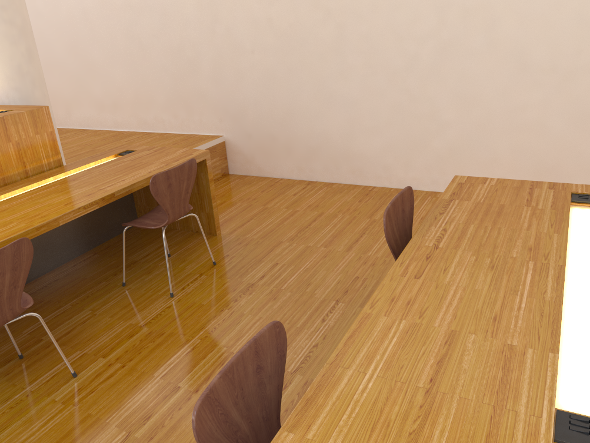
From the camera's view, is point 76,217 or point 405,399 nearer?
point 405,399

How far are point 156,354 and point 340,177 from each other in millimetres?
2530

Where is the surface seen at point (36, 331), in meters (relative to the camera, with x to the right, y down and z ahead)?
(-1.32, 0.56, 2.68)

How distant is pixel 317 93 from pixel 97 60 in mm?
2451

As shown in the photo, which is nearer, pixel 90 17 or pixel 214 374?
pixel 214 374

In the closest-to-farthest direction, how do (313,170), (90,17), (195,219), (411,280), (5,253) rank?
1. (411,280)
2. (5,253)
3. (195,219)
4. (313,170)
5. (90,17)

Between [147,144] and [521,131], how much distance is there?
3156 mm

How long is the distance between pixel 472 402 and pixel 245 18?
12.9 feet

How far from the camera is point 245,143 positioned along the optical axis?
483cm

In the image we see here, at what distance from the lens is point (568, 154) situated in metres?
3.62

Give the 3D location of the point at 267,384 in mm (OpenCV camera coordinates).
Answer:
(-69, 414, 1324)

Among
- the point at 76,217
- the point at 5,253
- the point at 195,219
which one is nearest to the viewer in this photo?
the point at 5,253

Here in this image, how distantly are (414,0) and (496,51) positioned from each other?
68cm

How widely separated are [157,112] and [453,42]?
2898 mm

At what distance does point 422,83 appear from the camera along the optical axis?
3.90 meters

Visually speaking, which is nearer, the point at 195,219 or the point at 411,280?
the point at 411,280

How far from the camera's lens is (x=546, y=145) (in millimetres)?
3663

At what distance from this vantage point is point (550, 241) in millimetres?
1845

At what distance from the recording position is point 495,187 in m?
2.40

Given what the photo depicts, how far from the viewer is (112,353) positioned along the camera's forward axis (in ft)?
8.06

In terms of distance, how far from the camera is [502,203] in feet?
7.25

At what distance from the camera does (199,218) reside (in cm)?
367

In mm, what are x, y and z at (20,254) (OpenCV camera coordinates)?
(-1055, 128, 2014)
